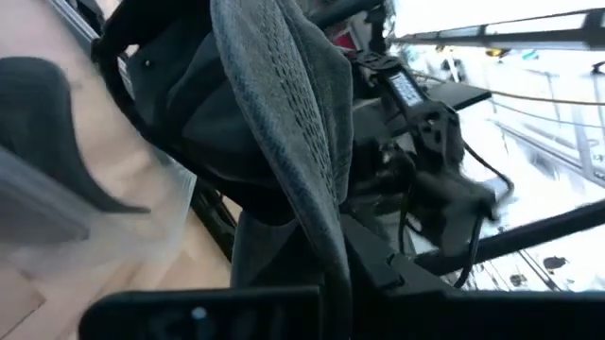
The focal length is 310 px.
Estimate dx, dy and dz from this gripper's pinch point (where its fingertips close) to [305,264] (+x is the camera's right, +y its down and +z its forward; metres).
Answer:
(-0.010, 0.002, -0.041)

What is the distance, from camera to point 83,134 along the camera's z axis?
45.5 centimetres

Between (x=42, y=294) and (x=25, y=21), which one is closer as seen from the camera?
(x=42, y=294)

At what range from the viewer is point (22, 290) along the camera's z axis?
311mm

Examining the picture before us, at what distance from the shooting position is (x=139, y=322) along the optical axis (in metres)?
0.04

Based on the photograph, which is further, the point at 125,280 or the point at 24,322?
the point at 125,280

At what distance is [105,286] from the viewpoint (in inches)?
15.31

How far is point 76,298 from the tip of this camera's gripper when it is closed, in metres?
0.39

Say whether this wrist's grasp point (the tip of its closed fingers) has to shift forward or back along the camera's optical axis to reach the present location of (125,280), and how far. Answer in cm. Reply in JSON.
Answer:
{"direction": "forward", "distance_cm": 30.7}

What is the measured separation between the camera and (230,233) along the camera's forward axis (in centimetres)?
64.8

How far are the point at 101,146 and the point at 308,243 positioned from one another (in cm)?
51.1

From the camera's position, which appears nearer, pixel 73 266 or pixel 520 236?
pixel 73 266

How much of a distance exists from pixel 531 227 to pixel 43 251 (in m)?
0.71

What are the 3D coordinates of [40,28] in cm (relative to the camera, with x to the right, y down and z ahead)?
(-40.6, -22.0, 46.4)

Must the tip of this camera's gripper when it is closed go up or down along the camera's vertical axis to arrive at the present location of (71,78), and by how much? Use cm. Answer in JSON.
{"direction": "up", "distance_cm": 16.6}

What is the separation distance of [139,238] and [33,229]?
0.14 m

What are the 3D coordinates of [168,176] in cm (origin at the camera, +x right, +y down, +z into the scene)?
(-26.6, 0.8, 59.4)

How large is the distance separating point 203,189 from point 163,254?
0.17 meters

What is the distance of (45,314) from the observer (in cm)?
32.0

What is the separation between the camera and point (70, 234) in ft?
1.23

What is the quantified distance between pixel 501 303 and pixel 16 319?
42.3 cm

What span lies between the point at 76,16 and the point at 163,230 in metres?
0.41

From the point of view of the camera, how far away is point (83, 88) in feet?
1.61

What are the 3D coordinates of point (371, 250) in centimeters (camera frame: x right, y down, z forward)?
(1.7, 2.0, 7.7)

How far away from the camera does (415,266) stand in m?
0.07
